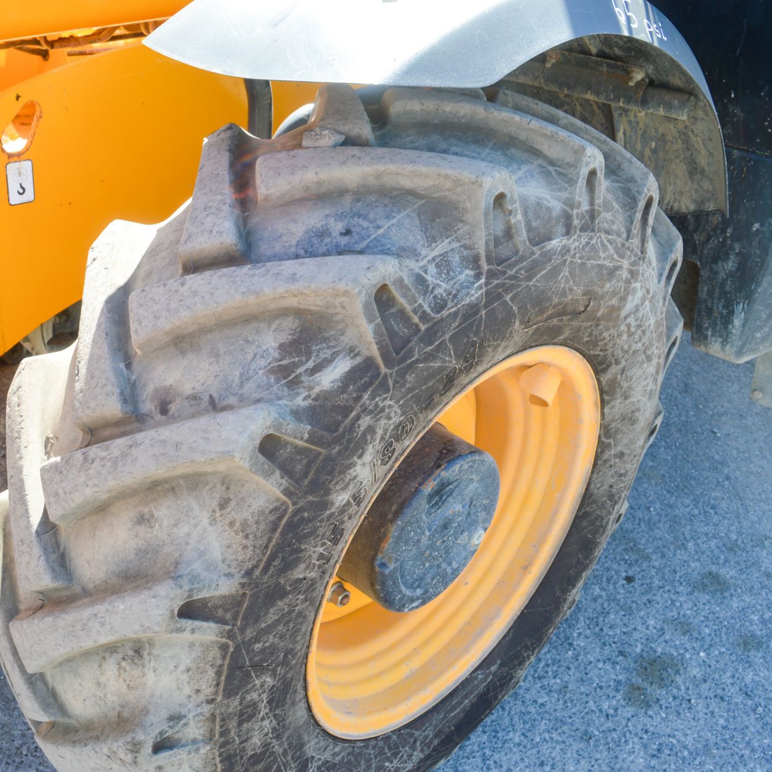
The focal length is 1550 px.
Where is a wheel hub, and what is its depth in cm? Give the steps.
Location: (447, 550)
Edge pixels: (331, 731), (574, 353)
Span in pixels = sqrt((574 - 331)^2 + (731 - 353)^2) = 449 px
Physical span: about 70.8 cm
Distance = focal length * physical span / span in pixels = 1550 * 70.8 / 449 = 244.4 cm
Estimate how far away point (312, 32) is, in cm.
197.8
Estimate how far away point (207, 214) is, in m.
2.026
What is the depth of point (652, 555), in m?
3.024
